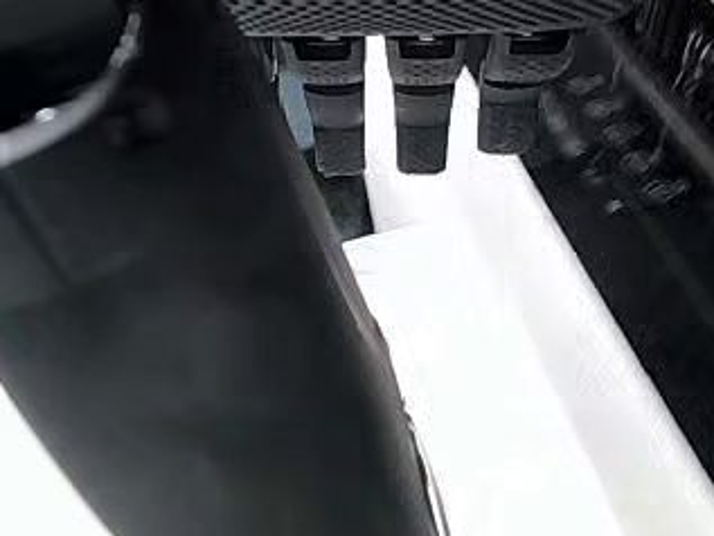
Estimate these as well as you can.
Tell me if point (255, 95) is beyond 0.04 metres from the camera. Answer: yes
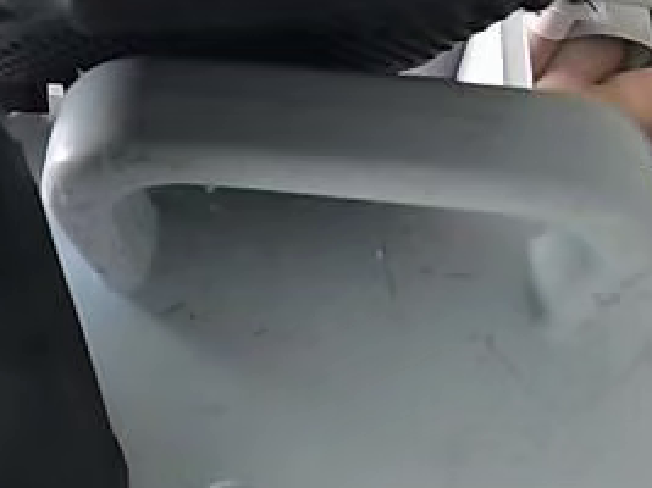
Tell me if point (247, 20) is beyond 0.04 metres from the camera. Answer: yes
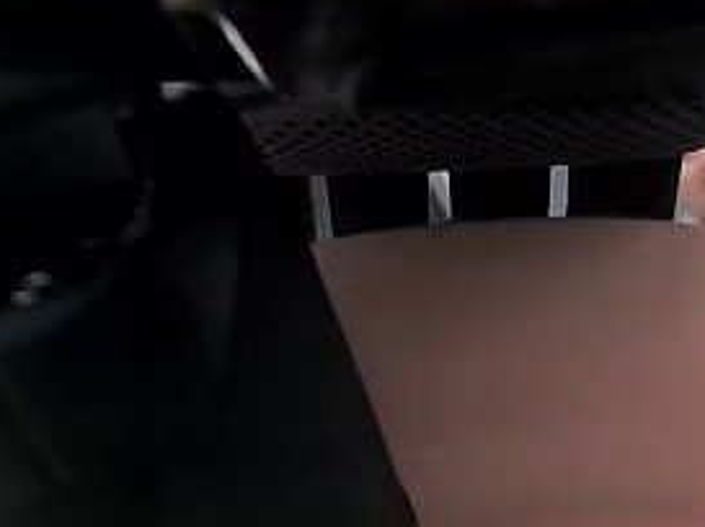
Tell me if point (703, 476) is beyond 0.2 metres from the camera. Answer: no
